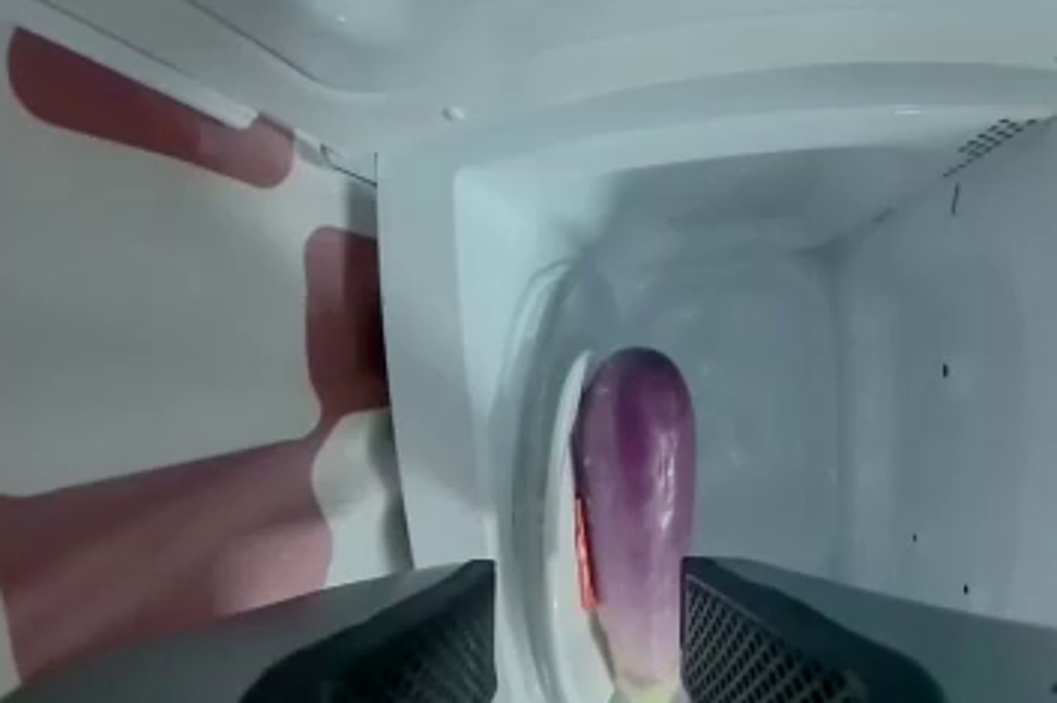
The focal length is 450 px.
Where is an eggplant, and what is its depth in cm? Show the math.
Location: (633, 438)
Edges: (582, 542), (687, 542)
Span in the image = 687 - 582 = 105 px
True span ≈ 3.8 cm
Distance = focal length × true span / span in the image = 450 × 3.8 / 105 = 16.3 cm
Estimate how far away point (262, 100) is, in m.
0.085
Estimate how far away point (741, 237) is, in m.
0.312
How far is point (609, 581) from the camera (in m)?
0.153
